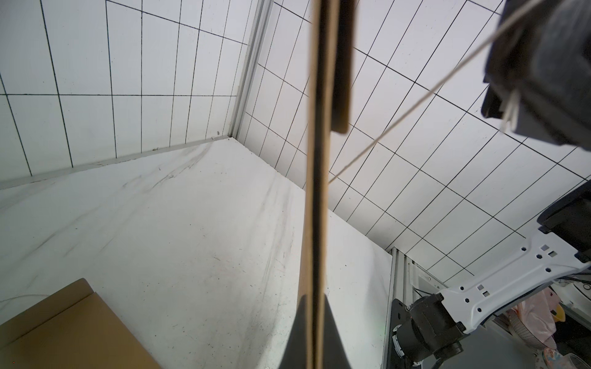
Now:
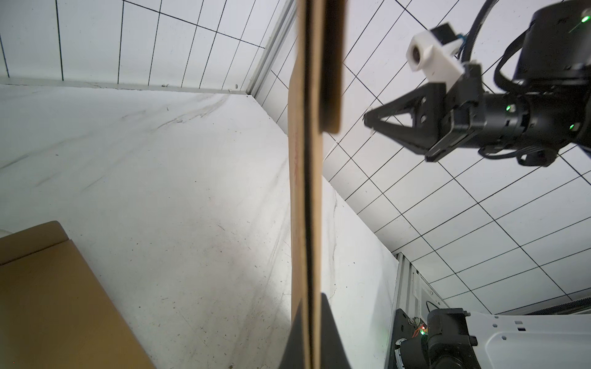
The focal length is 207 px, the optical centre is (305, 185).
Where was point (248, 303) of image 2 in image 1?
[247, 318]
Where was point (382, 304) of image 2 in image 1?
[377, 297]
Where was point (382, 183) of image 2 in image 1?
[361, 187]
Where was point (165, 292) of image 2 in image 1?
[175, 320]
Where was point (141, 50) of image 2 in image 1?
[131, 127]
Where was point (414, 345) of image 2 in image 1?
[407, 328]
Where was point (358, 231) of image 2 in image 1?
[347, 236]
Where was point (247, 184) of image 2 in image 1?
[236, 216]
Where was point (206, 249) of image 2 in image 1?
[205, 279]
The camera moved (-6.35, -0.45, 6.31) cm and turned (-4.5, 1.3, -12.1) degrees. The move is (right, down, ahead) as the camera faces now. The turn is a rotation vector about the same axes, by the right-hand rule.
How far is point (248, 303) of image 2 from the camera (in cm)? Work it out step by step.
In image 1: (247, 318)
Lens distortion: small, but non-square pixels can throw off triangulation
Estimated depth ~ 30.8 cm
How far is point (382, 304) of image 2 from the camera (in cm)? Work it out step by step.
In image 1: (377, 297)
Lens distortion: small, but non-square pixels can throw off triangulation
Estimated depth ~ 47.9 cm
